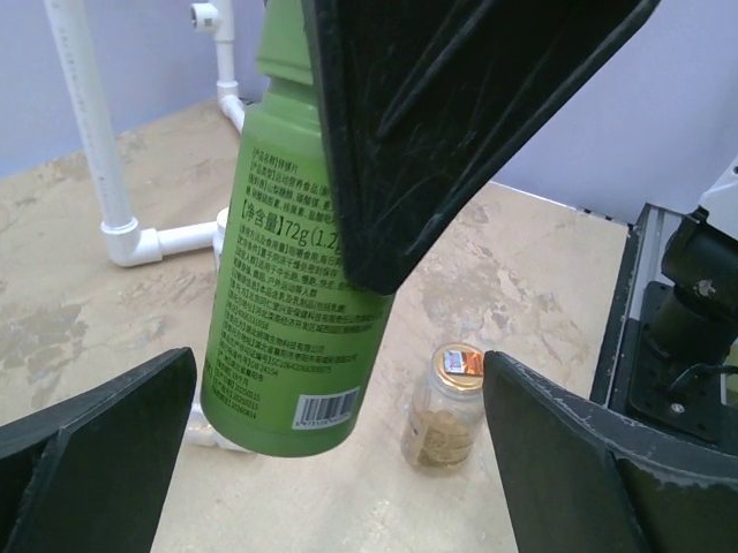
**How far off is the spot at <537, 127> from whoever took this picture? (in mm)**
97 millimetres

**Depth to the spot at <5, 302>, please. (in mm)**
443 millimetres

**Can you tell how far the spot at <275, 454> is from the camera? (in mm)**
137 millimetres

